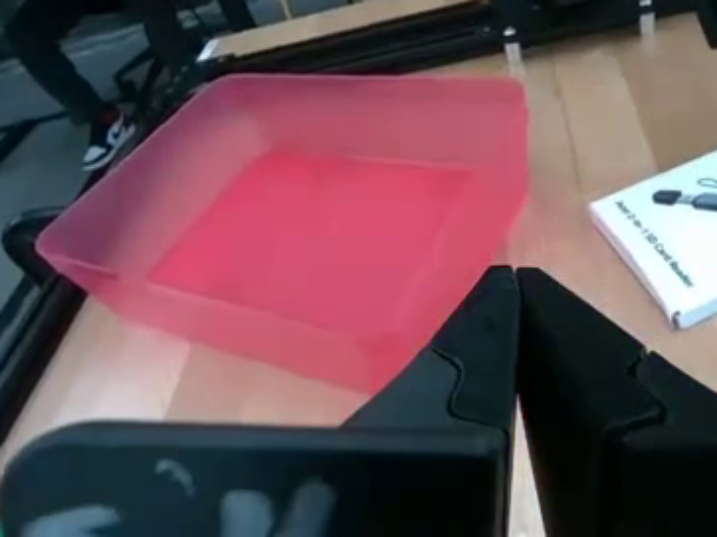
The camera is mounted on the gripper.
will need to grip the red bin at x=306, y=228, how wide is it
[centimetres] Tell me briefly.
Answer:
Measured across, the red bin at x=306, y=228 comes to 27.5 cm.
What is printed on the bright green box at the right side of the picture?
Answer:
The box at the right is white rather than green, and it bears the words "SD Card Reader" and a picture of a dark device.
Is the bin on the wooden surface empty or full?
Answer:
Empty.
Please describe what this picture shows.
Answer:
A translucent pinkish-red bin and a white box rest on a wooden surface in front of a black gripper, with part of a person visible in the background.
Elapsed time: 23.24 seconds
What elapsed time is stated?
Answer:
23.24 seconds.
